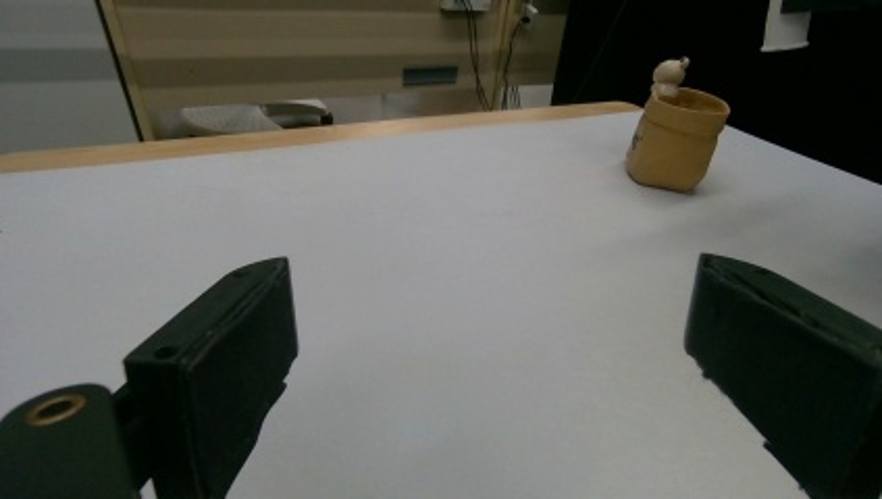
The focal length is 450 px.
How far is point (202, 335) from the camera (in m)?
0.065
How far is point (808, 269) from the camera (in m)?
0.329
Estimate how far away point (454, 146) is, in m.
0.459
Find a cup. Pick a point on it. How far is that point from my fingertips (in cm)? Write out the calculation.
Where the fingertips would meet: pixel (479, 279), depth ≈ 11.4 cm
Cup: pixel (681, 123), depth ≈ 38.0 cm
Forward = object depth - fingertip depth = 38.0 - 11.4 = 26.6 cm
Right of the fingertips ≈ 19.3 cm
Down from the fingertips ≈ -11.4 cm
Total distance = √(forward² + right² + down²) = √(26.6² + 19.3² + (-11.4)²) = 34.8 cm
